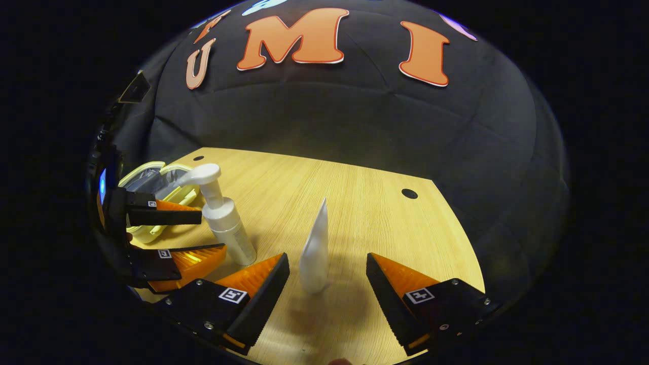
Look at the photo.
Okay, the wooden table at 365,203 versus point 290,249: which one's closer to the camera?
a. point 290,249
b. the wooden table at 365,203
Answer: a
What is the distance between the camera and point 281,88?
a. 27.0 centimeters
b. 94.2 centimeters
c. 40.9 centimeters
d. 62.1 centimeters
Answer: c
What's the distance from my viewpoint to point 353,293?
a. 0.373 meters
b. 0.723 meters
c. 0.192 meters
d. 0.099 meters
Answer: c
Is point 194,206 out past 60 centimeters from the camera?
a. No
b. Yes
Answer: a
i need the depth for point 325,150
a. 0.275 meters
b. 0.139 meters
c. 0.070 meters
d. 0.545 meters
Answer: d
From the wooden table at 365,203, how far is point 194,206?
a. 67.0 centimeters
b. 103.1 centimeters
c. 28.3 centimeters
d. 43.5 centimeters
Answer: d
